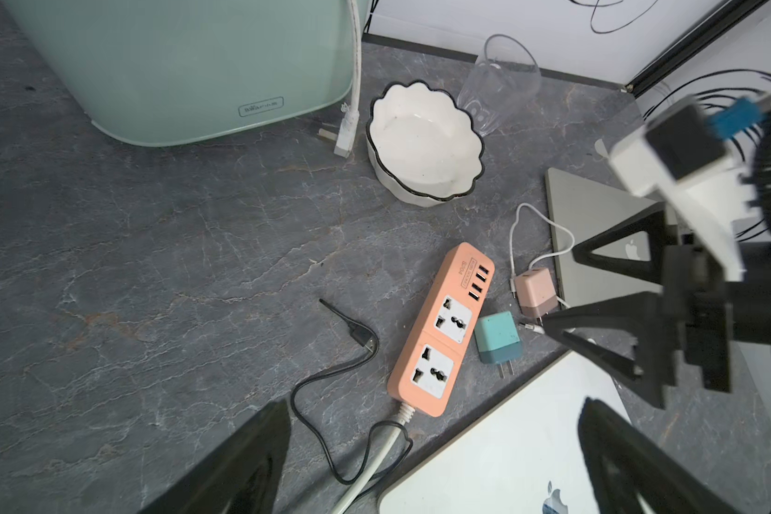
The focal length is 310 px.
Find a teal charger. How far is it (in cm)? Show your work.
Pixel: (496, 337)
Edges: (478, 350), (519, 339)
Span in the image = √((519 − 478)² + (350 − 339)²) = 42 px
Physical span ≈ 4.5 cm
Distance = focal length × physical span ÷ span in the image = 310 × 4.5 ÷ 42 = 33.2 cm
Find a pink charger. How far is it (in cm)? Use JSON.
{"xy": [535, 289], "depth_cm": 35.9}
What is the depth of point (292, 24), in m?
0.23
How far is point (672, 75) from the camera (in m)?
0.67
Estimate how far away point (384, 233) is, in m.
0.34
